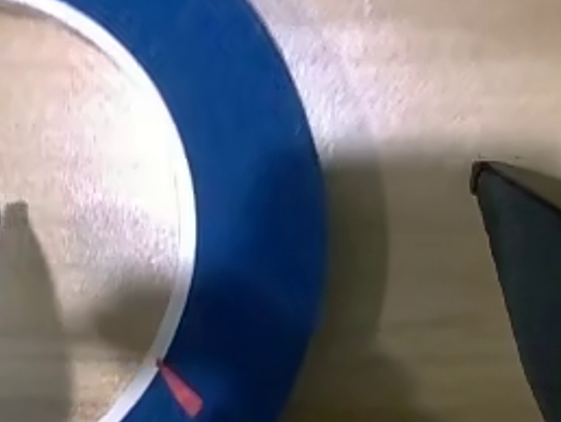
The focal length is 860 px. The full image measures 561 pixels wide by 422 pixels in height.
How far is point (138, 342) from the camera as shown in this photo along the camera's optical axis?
0.14 m

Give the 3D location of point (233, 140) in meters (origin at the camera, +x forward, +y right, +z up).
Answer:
(0.141, -0.008, 0.012)

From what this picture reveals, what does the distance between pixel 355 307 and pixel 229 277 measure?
0.02 metres

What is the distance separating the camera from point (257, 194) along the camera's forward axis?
141 mm

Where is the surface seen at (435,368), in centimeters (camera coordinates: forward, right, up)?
(14.6, 2.5, -2.6)

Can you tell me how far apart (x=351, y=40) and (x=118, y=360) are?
0.07 meters

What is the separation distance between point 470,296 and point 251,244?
3.8cm

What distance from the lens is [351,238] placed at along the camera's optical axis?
14.7cm

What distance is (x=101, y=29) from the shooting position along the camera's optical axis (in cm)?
14.1

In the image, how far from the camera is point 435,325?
5.76 inches

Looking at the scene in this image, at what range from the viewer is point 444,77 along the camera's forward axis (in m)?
0.15

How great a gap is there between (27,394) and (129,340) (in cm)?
2.0

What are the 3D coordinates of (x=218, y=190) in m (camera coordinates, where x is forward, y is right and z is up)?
(0.141, -0.010, 0.003)

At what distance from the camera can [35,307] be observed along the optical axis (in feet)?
0.48

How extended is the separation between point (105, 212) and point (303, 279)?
3.6cm

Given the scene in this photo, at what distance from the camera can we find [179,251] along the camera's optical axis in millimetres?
140

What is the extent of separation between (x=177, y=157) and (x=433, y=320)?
0.05 meters

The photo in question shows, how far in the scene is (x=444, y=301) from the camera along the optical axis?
0.481 ft
